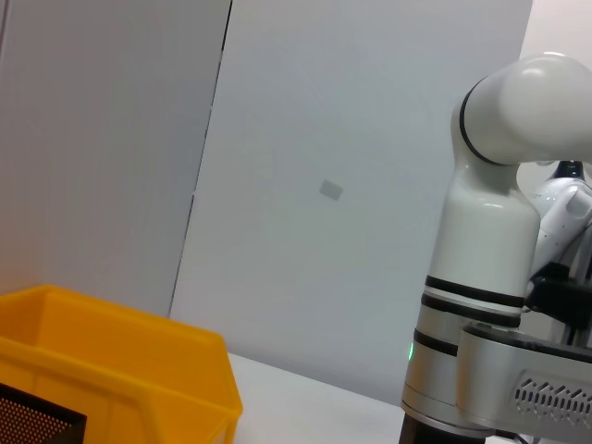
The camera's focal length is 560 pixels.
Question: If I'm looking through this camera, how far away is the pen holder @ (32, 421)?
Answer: 356 millimetres from the camera.

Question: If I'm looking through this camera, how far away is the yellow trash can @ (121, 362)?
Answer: 529 millimetres from the camera.

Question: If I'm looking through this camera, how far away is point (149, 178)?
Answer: 703 millimetres from the camera.

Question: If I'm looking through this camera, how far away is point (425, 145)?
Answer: 776 millimetres from the camera.

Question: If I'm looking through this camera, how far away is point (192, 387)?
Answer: 514 millimetres from the camera.

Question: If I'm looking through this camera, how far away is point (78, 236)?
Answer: 588 millimetres from the camera.

